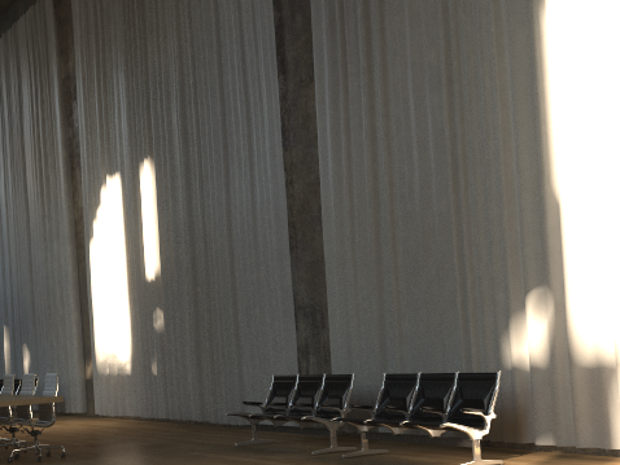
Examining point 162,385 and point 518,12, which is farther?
point 162,385

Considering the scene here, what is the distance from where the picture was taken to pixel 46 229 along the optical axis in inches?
937

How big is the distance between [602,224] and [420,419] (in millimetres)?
2499

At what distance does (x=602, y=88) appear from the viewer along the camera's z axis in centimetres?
1019

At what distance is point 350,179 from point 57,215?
1097 cm

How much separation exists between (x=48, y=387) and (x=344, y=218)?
413 centimetres

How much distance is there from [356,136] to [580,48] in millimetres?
3627

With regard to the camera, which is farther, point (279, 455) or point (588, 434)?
point (279, 455)

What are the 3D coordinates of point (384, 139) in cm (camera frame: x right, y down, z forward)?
(83, -104, 1303)

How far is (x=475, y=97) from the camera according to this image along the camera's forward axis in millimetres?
11770

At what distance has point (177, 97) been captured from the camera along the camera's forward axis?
58.8 ft

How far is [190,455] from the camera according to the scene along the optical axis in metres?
12.7

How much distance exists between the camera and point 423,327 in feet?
41.0

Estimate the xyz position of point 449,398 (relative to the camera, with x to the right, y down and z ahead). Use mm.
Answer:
(1312, 1572, 10784)

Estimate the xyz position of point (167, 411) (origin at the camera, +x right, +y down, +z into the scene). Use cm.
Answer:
(-233, 294, 1845)

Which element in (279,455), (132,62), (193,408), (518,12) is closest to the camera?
(518,12)

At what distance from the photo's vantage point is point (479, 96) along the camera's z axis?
38.5ft

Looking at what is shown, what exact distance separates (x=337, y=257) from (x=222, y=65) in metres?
4.18

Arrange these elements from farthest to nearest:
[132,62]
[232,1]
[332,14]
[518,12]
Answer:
[132,62] → [232,1] → [332,14] → [518,12]

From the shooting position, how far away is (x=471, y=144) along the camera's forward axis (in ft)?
38.6

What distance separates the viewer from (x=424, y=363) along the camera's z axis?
40.9 ft

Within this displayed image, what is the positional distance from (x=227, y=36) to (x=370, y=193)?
14.3 ft

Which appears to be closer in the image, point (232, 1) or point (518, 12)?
point (518, 12)
